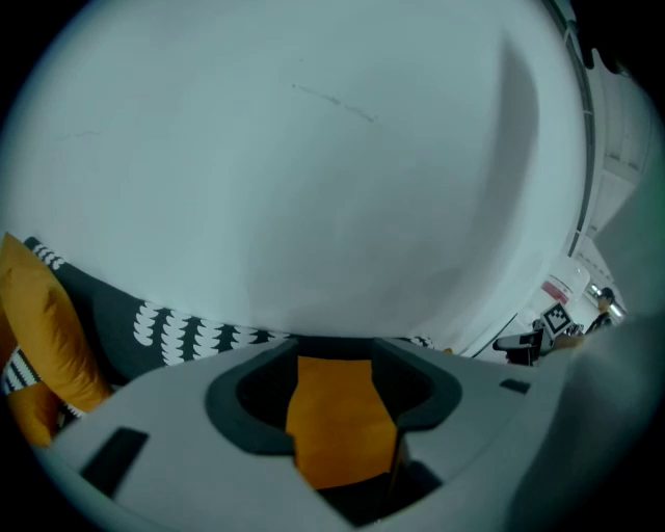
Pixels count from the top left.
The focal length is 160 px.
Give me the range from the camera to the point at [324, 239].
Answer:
around 20.3 cm
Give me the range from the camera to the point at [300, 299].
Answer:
around 25.2 cm
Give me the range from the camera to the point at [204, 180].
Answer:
around 13.2 cm
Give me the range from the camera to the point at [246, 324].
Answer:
around 26.1 cm
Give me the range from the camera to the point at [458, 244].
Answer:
around 26.5 cm
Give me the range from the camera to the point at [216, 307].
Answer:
around 22.6 cm
